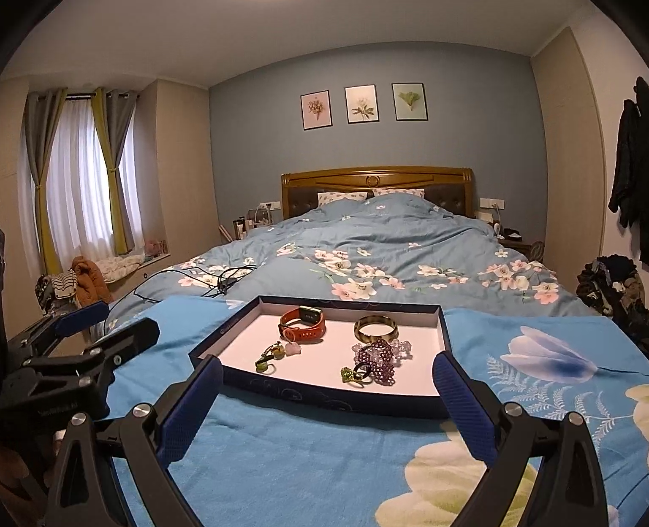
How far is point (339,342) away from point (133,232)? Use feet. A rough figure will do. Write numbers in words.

nine feet

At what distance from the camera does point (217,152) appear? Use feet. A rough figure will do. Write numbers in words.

nine feet

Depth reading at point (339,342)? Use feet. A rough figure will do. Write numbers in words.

one foot

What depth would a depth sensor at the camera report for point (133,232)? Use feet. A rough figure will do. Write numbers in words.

seven feet

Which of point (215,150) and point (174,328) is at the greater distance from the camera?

point (215,150)

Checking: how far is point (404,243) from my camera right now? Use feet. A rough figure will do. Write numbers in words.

four feet

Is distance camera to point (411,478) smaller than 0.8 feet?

yep

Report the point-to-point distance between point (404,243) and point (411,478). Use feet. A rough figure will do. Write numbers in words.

four feet

